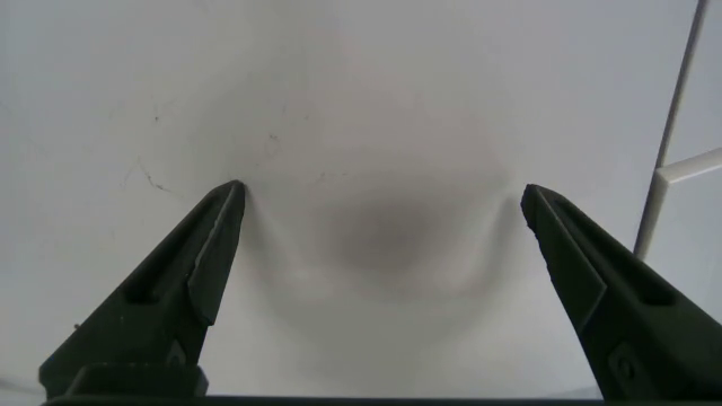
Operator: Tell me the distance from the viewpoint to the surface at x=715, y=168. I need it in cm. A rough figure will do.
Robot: 14 cm
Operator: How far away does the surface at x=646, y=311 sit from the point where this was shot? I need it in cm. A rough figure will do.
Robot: 8 cm
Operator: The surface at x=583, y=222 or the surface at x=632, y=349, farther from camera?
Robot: the surface at x=583, y=222
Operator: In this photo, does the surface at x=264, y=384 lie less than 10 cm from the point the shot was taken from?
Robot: nope
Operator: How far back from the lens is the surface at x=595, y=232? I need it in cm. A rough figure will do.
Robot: 10 cm
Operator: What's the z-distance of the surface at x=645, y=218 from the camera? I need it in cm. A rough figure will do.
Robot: 16 cm
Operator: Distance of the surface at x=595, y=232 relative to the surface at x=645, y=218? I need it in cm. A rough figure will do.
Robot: 8 cm
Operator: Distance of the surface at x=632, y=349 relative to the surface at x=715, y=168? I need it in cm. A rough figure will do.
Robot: 11 cm
